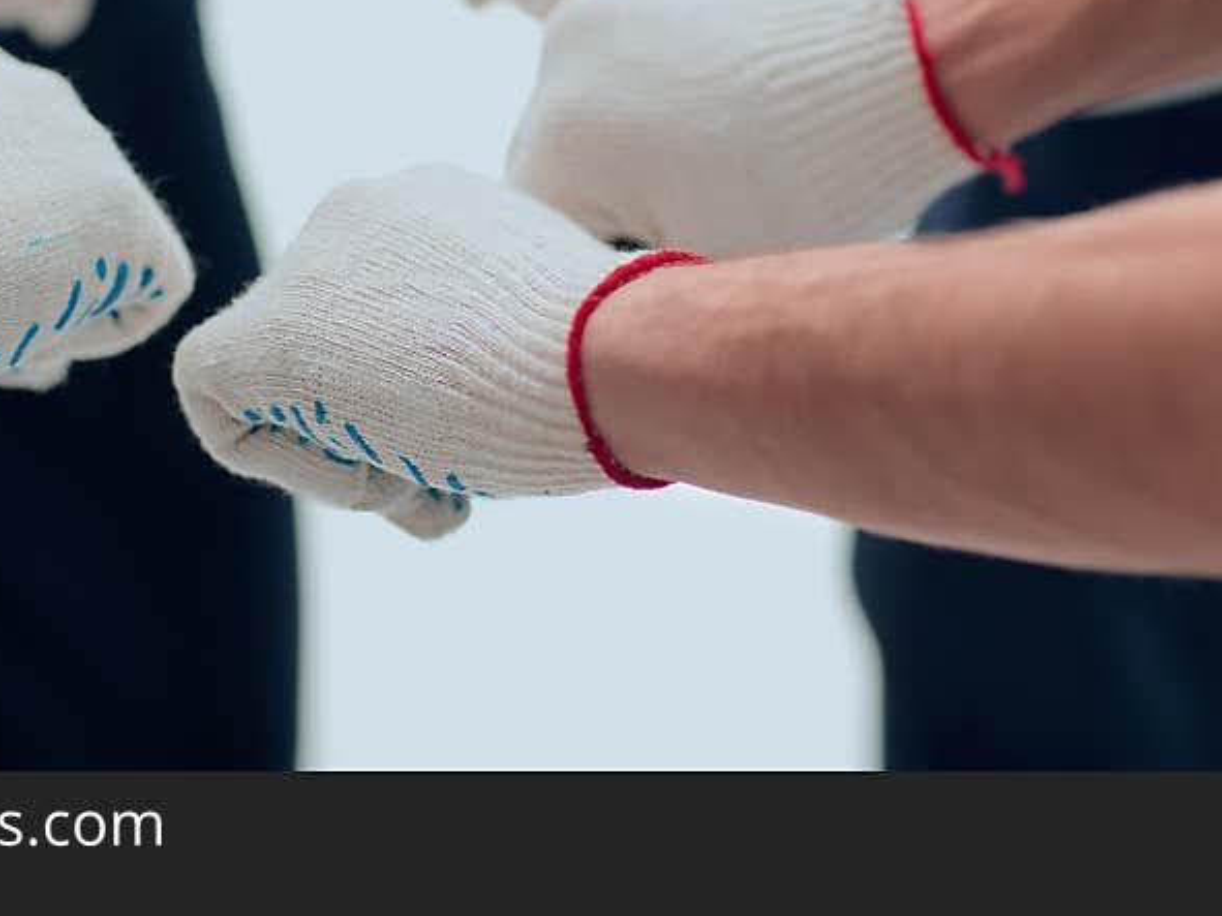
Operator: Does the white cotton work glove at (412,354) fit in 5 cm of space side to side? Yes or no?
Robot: no
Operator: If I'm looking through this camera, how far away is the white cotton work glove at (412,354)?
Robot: It's roughly 0.787 m from the lens.
